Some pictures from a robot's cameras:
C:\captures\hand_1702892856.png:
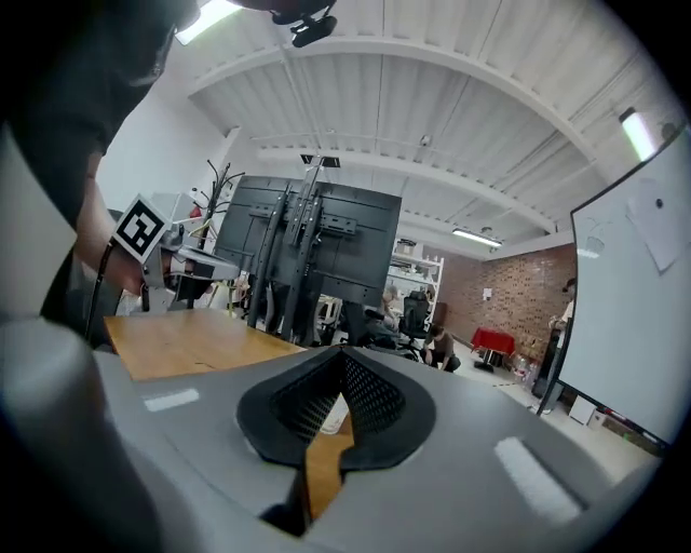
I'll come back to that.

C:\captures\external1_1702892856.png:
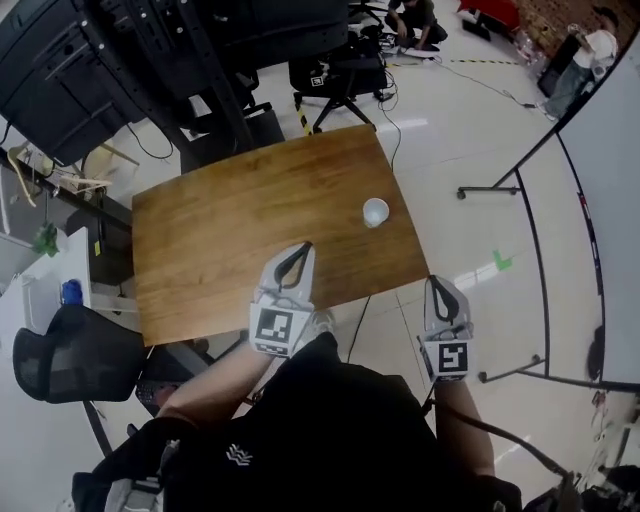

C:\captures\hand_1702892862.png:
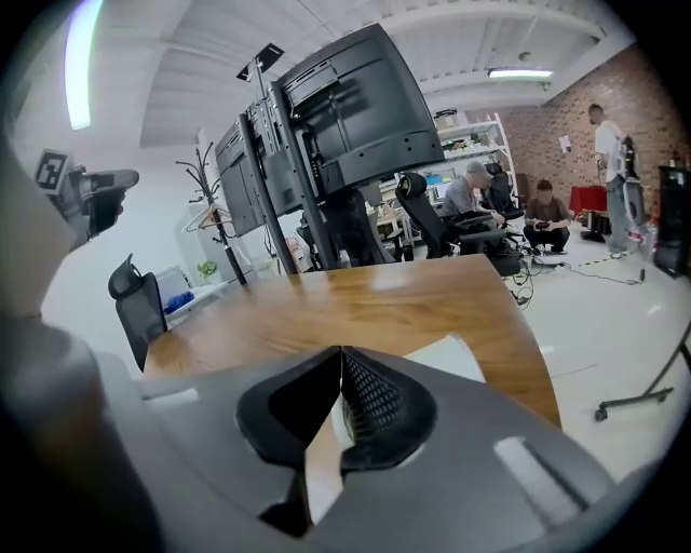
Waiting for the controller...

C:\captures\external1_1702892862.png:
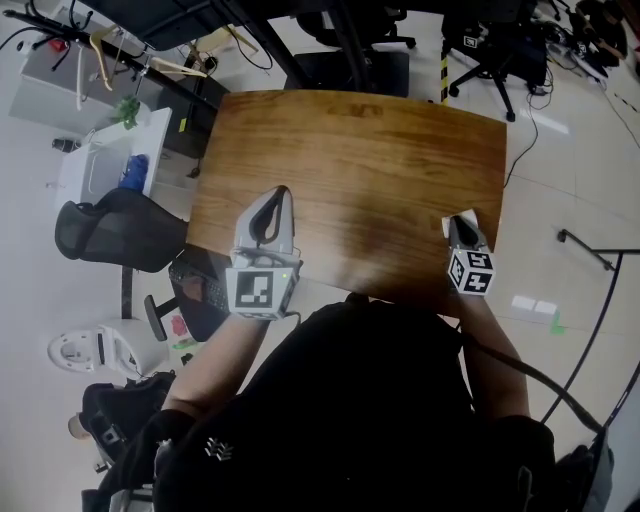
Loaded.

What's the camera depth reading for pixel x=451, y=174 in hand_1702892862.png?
Estimated at 7.4 feet.
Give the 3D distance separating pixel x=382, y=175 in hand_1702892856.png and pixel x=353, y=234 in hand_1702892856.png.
6.5 feet or so.
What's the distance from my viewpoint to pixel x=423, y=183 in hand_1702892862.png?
3.3 feet from the camera.
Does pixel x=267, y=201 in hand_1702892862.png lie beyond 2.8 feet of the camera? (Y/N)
N
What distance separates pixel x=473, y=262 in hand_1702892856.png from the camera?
It's roughly 12.0 feet from the lens.
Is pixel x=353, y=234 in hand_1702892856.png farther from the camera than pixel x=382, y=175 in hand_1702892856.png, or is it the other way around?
Pixel x=382, y=175 in hand_1702892856.png is further.
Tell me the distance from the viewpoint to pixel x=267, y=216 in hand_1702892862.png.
About 1.9 feet.
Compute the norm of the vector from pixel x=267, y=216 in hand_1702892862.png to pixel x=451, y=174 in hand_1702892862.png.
Roughly 10.1 feet in a straight line.
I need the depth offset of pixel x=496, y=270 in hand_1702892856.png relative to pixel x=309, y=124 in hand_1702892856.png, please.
It's 4.1 feet deeper.
